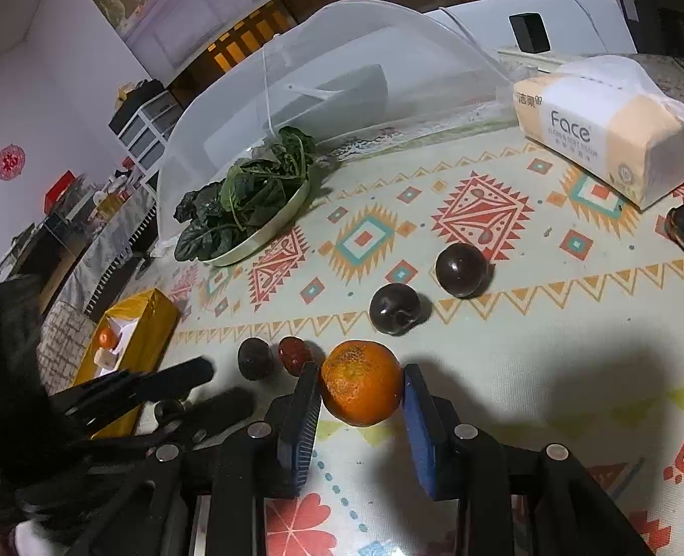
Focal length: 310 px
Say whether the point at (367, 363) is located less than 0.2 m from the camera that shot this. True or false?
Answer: true
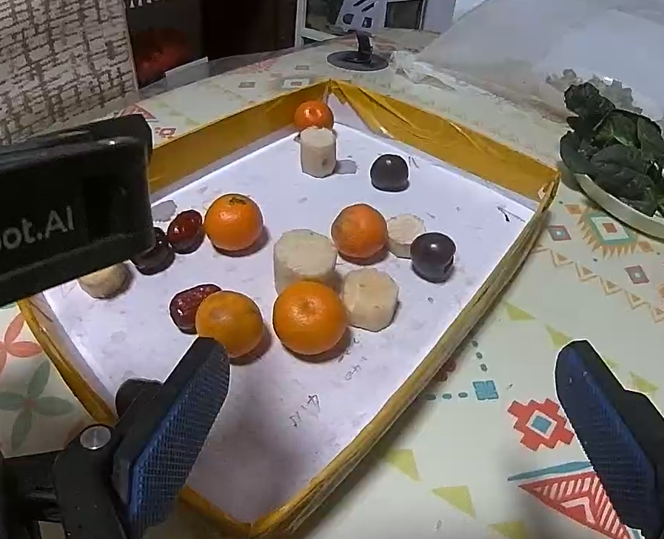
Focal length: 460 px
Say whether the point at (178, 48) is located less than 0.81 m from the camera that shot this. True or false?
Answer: false
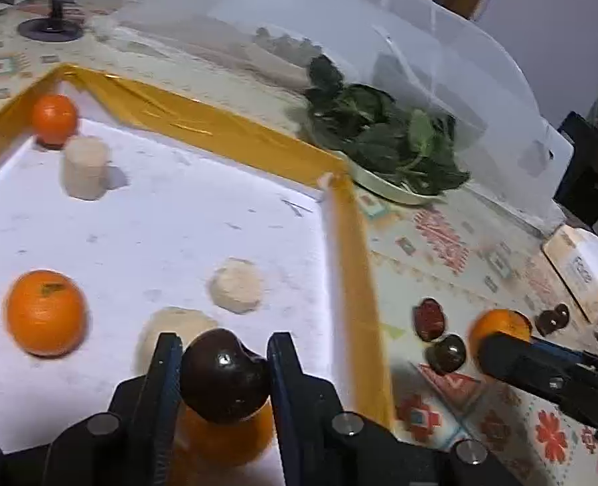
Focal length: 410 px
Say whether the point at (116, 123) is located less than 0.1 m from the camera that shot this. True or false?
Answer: false
